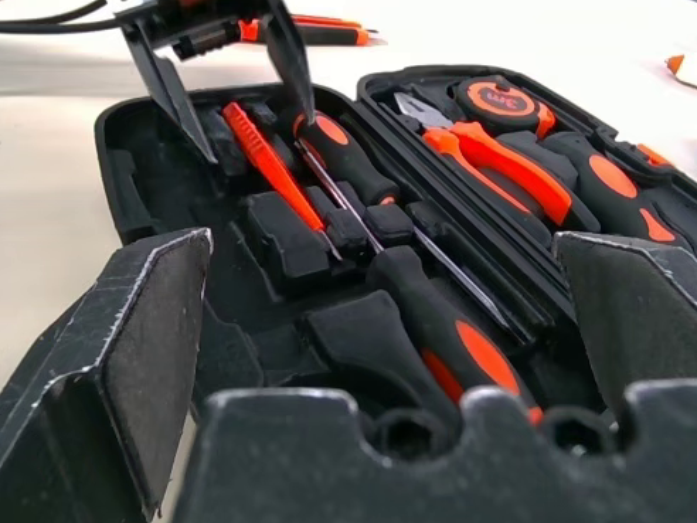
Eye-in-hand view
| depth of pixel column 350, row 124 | 12 inches |
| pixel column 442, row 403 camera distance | 7 inches |
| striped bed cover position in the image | Not in frame |
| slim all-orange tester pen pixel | column 268, row 159 |
